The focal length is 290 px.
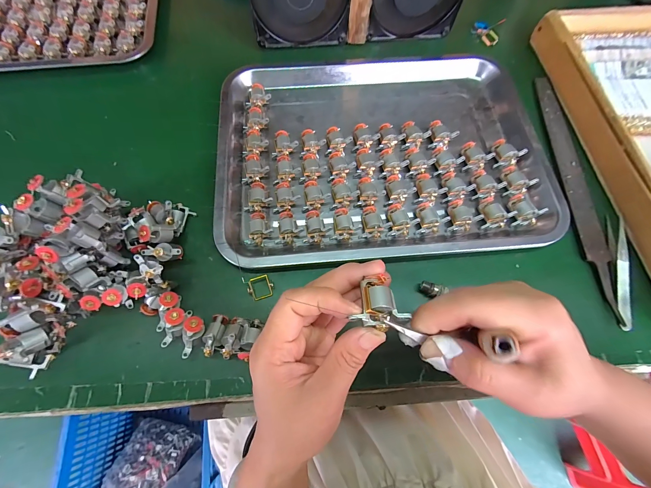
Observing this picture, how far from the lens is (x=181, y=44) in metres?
0.417

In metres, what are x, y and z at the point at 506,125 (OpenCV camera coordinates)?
(0.220, -0.145, 0.349)

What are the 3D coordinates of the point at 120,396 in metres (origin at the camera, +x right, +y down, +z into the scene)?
(-0.171, 0.127, 0.238)

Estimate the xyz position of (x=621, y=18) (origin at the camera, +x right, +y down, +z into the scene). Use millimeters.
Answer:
(388, -296, 375)

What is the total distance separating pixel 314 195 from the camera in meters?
0.293

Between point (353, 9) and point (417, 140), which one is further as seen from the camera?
point (353, 9)

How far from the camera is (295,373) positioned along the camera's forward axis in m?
0.164

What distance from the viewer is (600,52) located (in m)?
0.356

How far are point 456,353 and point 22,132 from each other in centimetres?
50.4

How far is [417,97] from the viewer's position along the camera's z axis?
0.362 metres

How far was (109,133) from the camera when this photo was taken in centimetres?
37.0

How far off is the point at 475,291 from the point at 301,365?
0.105 meters

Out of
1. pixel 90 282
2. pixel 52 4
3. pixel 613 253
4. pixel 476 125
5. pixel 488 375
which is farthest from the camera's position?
pixel 52 4

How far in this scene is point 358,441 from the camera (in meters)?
0.370

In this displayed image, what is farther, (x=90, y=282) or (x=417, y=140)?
(x=417, y=140)

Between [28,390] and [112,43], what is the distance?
407 mm

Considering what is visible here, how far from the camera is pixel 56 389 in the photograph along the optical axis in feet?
0.782

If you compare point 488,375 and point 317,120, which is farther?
point 317,120

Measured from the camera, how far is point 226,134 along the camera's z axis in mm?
321

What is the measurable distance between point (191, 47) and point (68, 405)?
45.7cm

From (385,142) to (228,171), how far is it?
176mm

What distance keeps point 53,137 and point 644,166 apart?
64.9 cm

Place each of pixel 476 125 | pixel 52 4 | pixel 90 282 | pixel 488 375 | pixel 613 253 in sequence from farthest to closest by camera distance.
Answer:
pixel 52 4 → pixel 476 125 → pixel 613 253 → pixel 90 282 → pixel 488 375
